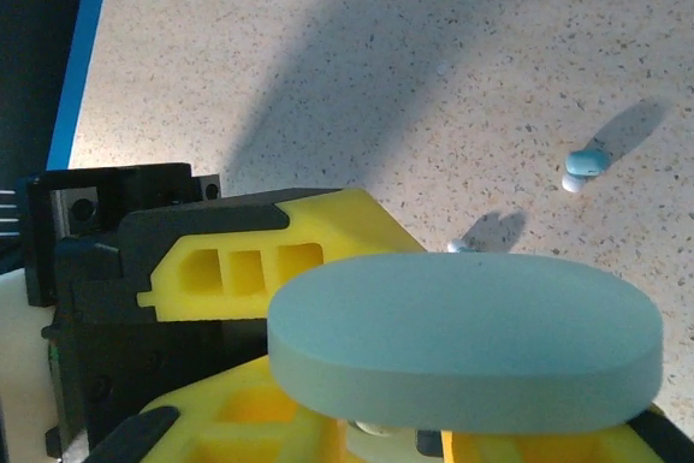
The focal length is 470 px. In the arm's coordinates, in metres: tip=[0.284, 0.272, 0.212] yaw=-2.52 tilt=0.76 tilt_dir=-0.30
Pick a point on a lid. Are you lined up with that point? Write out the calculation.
Lid: pixel (463, 339)
Going straight down, the gripper lands at: (572, 279)
Offset right in the picture ≈ 0.026 m, ignoring height (the point only appears left of the landing spot because of the viewpoint)
Offset up in the picture ≈ 0.010 m, ignoring height (the point only appears below the landing spot because of the viewpoint)
Picture right, in the arm's axes = (cos(yaw), sin(yaw)) = (cos(-2.52), sin(-2.52)) = (-0.813, -0.582)
Picture up, in the arm's axes = (-sin(yaw), cos(yaw)) = (0.582, -0.813)
Move = offset right × picture right + offset up × picture up = 0.026 × (-0.813, -0.582) + 0.010 × (0.582, -0.813) = (-0.015, -0.023) m
Target = tip + move = (0.284, 0.272) + (-0.015, -0.023) = (0.269, 0.249) m
Length of the move = √((-0.015)² + (-0.023)²) = 0.027 m
Lined up (within 0.02 m)? 0.027 ≥ 0.02, so no
